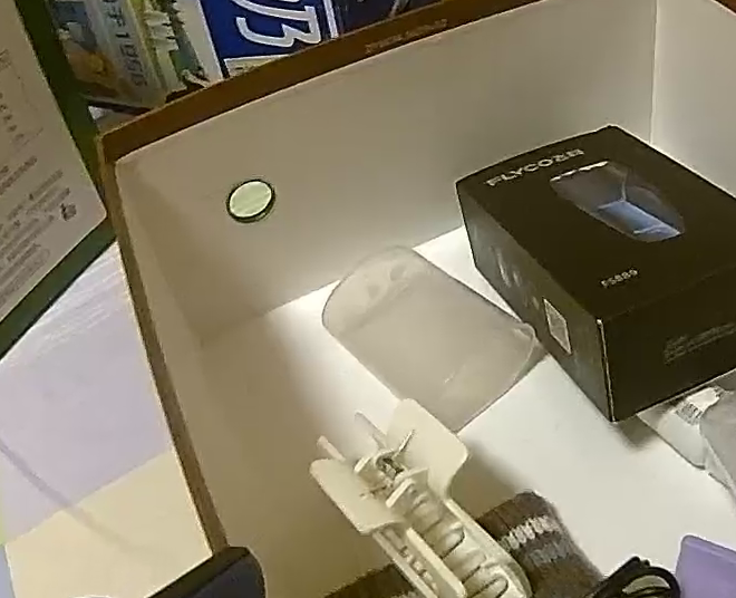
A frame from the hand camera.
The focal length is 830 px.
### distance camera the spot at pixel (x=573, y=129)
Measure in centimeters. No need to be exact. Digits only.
37

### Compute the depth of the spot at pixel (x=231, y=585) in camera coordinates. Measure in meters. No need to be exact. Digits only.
0.12

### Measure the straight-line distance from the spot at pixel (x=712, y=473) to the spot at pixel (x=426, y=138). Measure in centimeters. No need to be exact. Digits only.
17

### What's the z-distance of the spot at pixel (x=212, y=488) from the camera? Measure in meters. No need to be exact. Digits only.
0.19

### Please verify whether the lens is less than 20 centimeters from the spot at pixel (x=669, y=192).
no

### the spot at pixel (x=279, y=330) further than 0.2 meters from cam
yes

